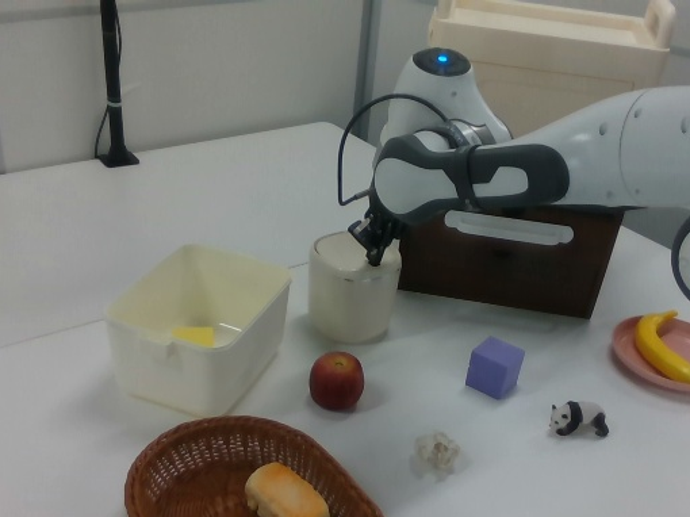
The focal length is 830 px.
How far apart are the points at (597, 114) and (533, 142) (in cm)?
6.3
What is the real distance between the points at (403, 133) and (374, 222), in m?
0.17
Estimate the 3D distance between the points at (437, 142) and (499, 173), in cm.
12.4
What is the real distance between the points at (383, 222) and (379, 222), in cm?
0.9
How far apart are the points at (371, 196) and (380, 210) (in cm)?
2.3
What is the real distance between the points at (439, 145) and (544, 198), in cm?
16.3
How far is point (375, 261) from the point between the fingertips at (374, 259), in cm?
1.5
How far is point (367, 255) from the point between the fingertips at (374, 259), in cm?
2.0
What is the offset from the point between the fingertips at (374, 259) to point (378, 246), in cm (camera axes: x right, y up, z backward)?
0.4, 1.4, 4.9
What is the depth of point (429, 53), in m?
0.98
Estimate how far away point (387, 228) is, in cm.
115.9
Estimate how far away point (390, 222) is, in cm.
115.4
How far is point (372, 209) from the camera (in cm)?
113.5
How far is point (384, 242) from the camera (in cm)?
121.6
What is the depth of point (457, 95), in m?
0.95
